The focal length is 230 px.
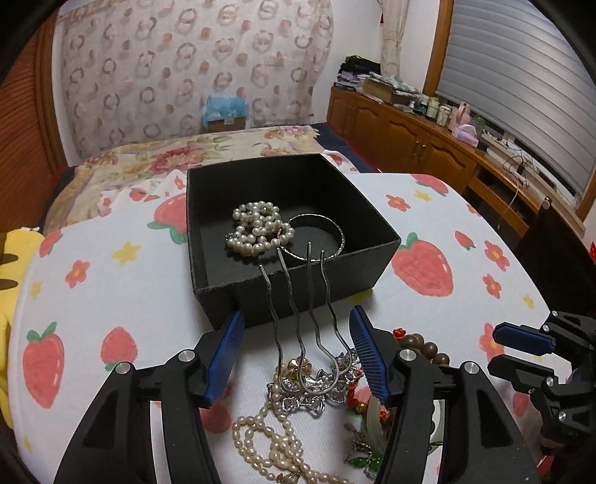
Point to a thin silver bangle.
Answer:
[317,238]

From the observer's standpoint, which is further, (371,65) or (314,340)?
(371,65)

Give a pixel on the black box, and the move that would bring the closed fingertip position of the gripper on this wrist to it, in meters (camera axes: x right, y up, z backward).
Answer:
[298, 294], offset (0.001, 0.010, -0.007)

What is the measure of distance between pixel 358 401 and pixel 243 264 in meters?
0.134

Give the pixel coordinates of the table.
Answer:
[93, 261]

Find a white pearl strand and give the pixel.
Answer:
[257, 231]

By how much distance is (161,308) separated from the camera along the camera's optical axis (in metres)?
0.148

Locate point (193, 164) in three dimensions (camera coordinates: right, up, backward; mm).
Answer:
(-449, 386, -861)

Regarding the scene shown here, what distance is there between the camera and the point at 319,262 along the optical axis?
12.1 centimetres

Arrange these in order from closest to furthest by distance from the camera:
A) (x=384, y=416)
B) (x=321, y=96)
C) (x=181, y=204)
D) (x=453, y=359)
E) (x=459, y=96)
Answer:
(x=384, y=416) < (x=453, y=359) < (x=181, y=204) < (x=459, y=96) < (x=321, y=96)

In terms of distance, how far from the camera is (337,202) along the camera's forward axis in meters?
0.202

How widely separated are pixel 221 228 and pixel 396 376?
18.8 cm

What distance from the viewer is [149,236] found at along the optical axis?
0.193 meters

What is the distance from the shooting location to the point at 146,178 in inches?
30.33

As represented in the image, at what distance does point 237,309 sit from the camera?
4.51 inches

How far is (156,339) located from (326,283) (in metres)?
0.124

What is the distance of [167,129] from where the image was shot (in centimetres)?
146.3

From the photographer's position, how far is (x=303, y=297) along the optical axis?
144 millimetres

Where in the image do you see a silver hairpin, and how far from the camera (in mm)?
[298, 320], 155 mm

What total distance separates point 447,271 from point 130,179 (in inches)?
42.71

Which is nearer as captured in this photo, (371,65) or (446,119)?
(446,119)

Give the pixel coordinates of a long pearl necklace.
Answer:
(272, 443)

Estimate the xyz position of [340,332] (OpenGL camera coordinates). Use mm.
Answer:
(30, -56, -155)
